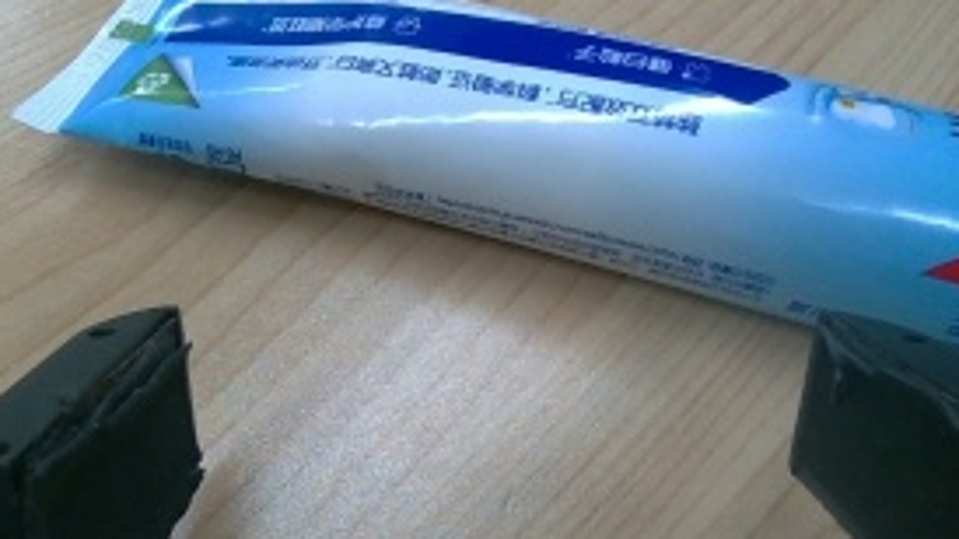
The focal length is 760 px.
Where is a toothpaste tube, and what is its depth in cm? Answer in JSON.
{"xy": [796, 194], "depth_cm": 11.2}
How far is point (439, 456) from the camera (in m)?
0.121
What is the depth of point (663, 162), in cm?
11.5
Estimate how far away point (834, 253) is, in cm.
11.4
